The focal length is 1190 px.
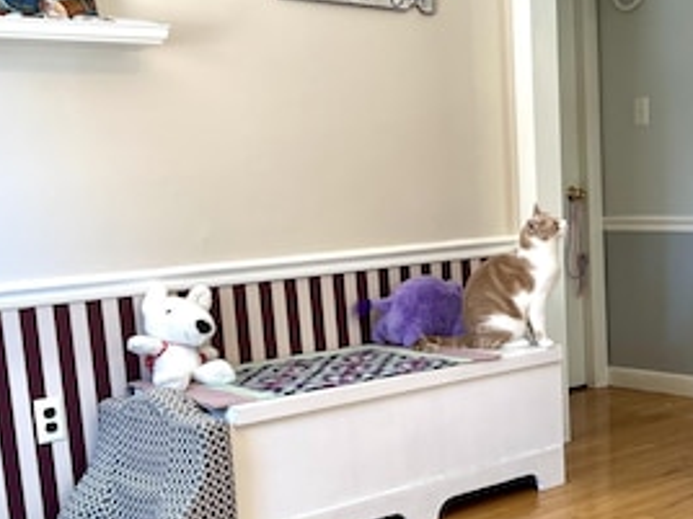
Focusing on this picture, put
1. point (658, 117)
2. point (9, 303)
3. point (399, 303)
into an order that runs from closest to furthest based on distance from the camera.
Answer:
point (9, 303), point (399, 303), point (658, 117)

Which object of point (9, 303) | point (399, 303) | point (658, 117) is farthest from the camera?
point (658, 117)

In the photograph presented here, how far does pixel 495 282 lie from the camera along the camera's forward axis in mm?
3651

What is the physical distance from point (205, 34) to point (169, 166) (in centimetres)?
39

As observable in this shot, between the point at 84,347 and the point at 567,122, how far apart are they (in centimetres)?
260

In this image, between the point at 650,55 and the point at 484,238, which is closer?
the point at 484,238

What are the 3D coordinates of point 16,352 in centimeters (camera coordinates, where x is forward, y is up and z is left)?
(320, -25, 84)

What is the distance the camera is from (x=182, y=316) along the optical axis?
324cm

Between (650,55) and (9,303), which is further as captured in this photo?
(650,55)

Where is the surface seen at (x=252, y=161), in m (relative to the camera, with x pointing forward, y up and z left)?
(3.61, 0.28, 0.27)

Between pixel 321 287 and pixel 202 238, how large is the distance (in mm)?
442

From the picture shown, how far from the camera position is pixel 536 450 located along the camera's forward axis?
12.0ft

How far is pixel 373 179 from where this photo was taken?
12.7 ft

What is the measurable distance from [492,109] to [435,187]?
1.25 feet

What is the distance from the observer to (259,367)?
3.52m

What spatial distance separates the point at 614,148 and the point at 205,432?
2.83 m

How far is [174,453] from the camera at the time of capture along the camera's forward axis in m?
2.98

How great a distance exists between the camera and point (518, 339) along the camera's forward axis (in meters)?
3.64

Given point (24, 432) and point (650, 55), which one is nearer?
point (24, 432)

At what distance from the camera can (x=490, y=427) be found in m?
3.53

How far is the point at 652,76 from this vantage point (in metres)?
4.93

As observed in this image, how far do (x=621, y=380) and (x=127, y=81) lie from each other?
9.05 ft

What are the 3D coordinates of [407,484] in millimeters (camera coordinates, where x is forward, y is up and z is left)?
(3340, -637, -170)
